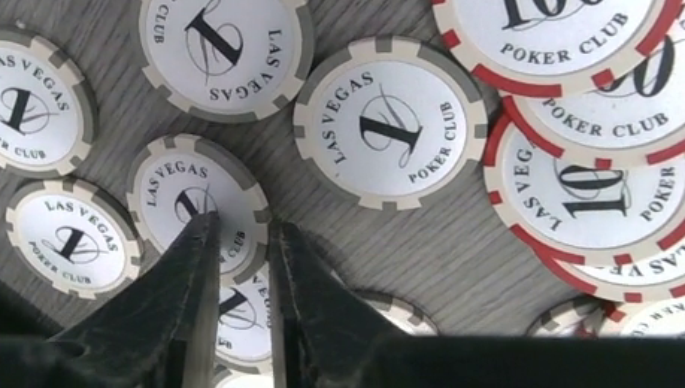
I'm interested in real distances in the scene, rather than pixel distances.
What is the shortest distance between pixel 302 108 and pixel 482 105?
3.6 cm

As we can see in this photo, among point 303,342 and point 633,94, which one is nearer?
point 303,342

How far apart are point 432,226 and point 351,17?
0.171ft

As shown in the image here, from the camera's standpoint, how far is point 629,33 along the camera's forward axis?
0.113 metres

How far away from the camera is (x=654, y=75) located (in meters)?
0.117

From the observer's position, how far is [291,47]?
13.0 centimetres

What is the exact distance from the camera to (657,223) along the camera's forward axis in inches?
5.13

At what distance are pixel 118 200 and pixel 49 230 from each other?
24mm

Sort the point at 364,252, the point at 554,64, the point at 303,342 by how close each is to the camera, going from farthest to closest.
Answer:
the point at 364,252 > the point at 554,64 > the point at 303,342

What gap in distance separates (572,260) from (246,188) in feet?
0.234

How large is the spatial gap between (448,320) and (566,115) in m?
0.065

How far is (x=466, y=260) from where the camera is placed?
0.157 meters

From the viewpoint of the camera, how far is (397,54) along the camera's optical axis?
12.8cm

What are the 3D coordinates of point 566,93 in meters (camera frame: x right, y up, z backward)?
(0.039, 0.018, -0.119)

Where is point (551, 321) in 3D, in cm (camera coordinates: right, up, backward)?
(4.8, -2.9, -15.9)

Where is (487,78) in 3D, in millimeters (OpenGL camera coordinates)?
(26, 21, -121)

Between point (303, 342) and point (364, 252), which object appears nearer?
point (303, 342)

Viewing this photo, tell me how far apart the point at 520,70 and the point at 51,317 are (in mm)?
152

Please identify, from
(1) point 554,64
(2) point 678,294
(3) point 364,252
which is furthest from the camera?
(3) point 364,252

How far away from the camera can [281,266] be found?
0.378 ft

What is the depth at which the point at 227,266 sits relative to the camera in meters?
0.164

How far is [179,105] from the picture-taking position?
141mm

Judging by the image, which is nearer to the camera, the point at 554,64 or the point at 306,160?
the point at 554,64
